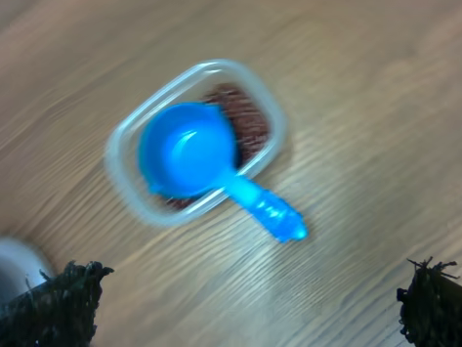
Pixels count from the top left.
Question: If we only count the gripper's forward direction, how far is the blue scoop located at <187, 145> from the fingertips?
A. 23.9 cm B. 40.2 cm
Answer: A. 23.9 cm

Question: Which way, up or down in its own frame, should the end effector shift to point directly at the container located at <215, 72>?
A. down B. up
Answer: B. up

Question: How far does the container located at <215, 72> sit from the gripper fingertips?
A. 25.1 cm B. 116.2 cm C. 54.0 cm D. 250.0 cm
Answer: A. 25.1 cm

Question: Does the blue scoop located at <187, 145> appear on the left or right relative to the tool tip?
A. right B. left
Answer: B. left

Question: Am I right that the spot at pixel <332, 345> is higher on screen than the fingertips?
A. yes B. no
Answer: B. no

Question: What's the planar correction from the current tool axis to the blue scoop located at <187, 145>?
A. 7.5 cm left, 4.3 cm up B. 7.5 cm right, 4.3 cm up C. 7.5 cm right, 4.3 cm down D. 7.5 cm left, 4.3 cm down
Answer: D. 7.5 cm left, 4.3 cm down

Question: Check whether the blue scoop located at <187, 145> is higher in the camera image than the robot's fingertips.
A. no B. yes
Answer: B. yes

